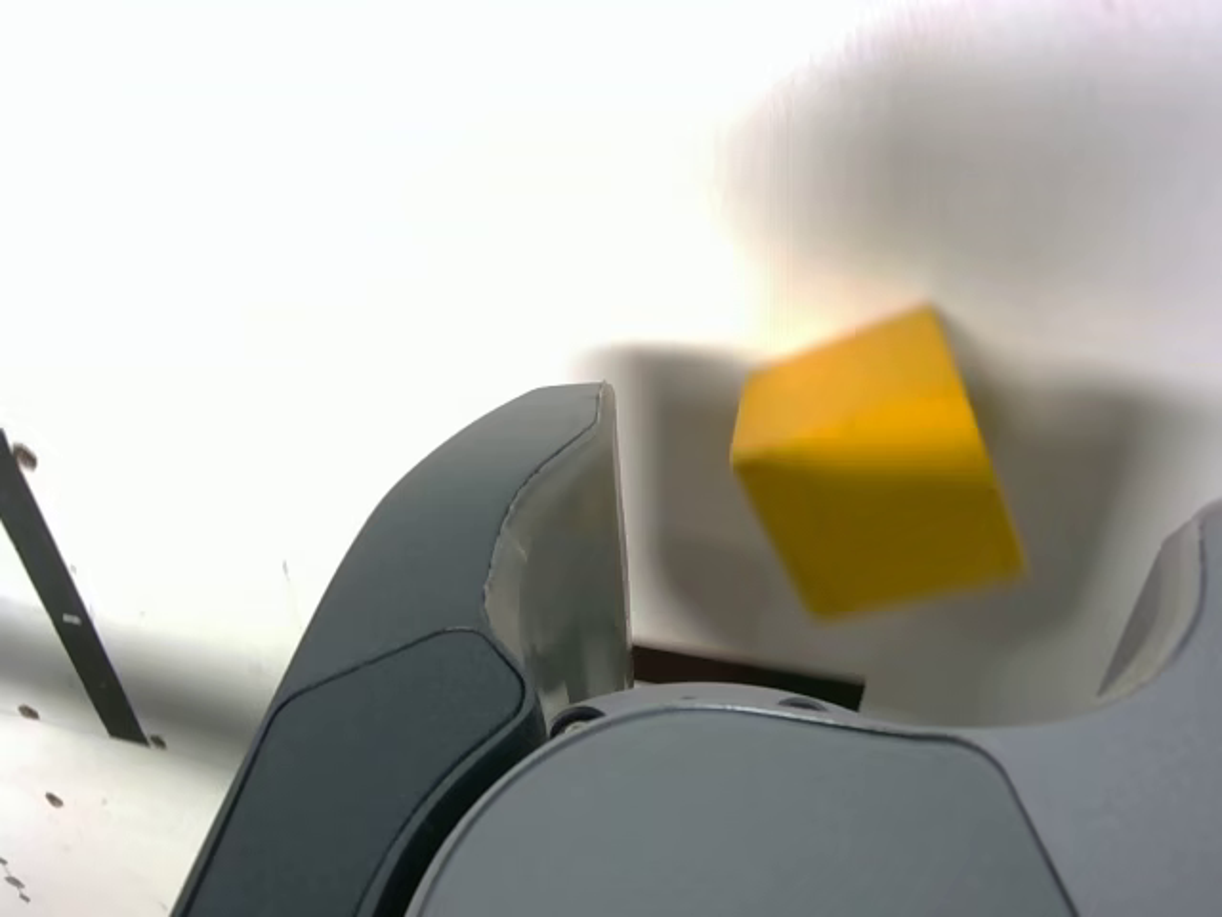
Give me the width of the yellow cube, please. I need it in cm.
Roughly 4.0 centimetres.
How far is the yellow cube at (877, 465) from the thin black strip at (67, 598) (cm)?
I get 28.6 centimetres.
